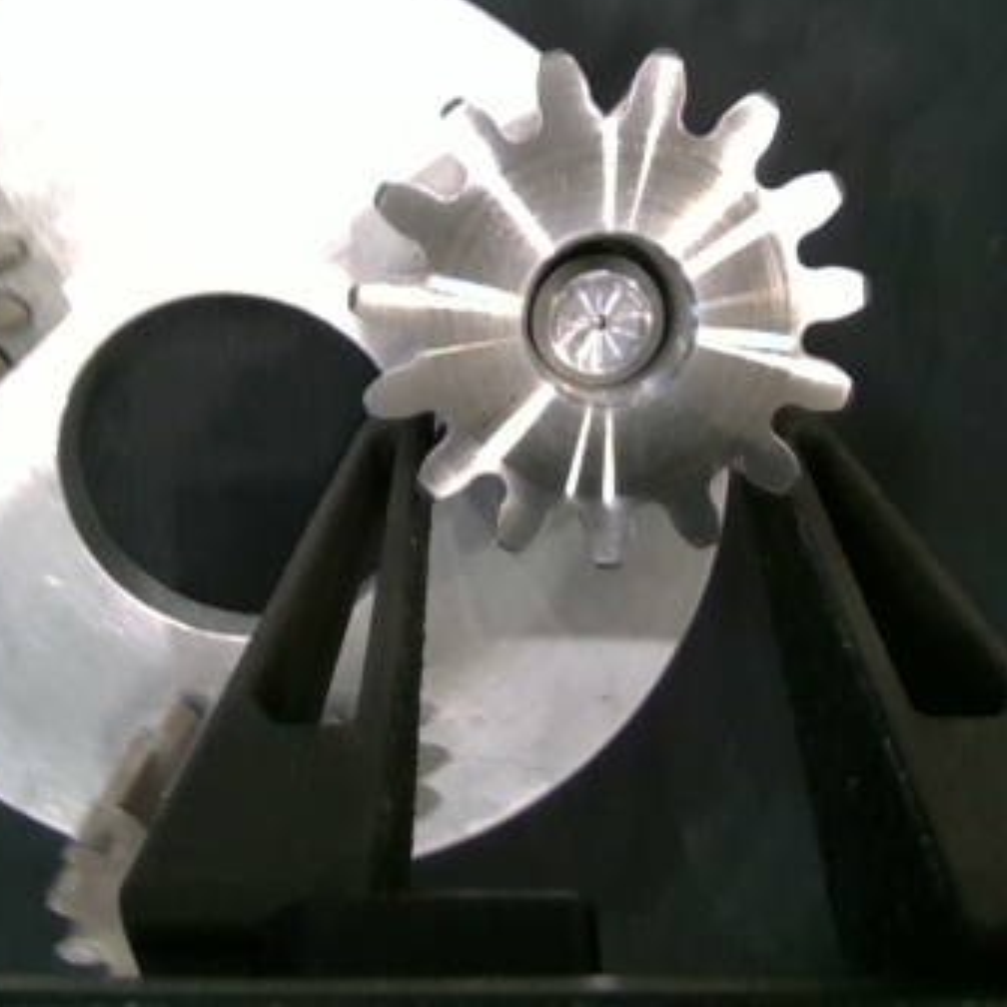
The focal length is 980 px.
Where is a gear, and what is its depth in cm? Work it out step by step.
Pixel: (606, 313)
Edge pixels: (456, 104), (731, 466)
Apparent span = sqrt((731 - 456)^2 + (466 - 104)^2) = 455 px
Real span: about 4.4 cm
Distance from the camera = focal length * real span / apparent span = 980 * 4.4 / 455 = 9.5 cm
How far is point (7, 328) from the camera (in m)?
0.109
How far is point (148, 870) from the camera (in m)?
0.066
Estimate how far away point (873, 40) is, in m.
0.121
